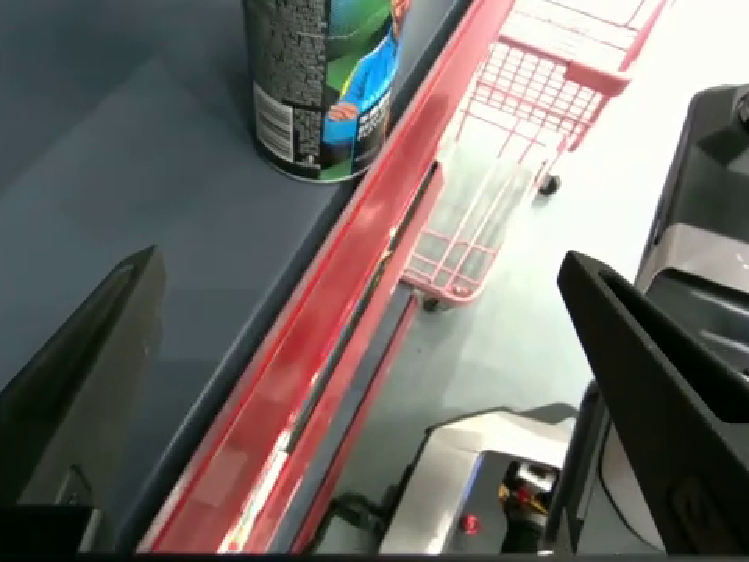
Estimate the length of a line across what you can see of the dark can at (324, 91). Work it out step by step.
Actual size ≈ 6.0 cm
Edges: (253, 91), (390, 91)
Size in the image = 390 - 253 = 137 px
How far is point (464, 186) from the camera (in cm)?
143.2
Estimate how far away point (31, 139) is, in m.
0.259
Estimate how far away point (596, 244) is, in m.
1.395
